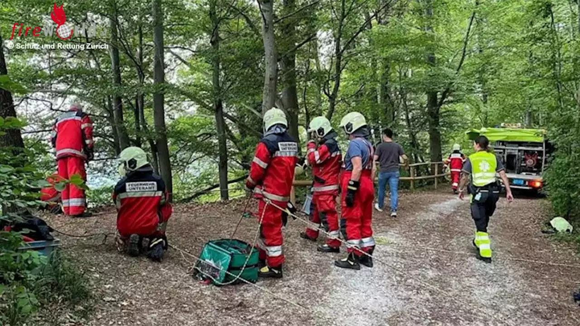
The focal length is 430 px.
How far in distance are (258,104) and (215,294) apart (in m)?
8.13

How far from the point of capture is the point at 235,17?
9891 millimetres

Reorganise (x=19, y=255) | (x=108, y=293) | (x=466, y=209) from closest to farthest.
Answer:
(x=19, y=255), (x=108, y=293), (x=466, y=209)

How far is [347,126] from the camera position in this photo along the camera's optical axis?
559cm

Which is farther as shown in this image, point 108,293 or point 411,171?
point 411,171

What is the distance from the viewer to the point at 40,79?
841cm

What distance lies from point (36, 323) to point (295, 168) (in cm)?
330

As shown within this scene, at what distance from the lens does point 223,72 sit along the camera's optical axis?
1018cm

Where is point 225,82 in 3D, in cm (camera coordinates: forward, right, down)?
(1009, -152, -191)

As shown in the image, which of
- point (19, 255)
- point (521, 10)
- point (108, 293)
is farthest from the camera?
point (521, 10)

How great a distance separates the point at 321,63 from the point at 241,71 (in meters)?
3.52

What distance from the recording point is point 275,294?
446 cm

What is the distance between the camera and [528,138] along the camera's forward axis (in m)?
14.6

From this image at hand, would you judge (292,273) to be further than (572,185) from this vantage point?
No

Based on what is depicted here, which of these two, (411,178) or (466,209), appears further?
(411,178)

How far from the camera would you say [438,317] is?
4316 millimetres

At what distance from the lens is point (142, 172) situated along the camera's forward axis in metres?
4.94

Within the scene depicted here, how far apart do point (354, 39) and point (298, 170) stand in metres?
5.47

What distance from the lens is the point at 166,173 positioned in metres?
10.1

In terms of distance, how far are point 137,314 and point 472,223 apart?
748 centimetres

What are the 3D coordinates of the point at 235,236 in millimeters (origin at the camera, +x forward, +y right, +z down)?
(6574, -832, 1131)

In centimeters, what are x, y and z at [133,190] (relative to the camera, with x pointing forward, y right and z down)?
(490, -179, 32)

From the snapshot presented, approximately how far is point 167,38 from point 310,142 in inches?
243
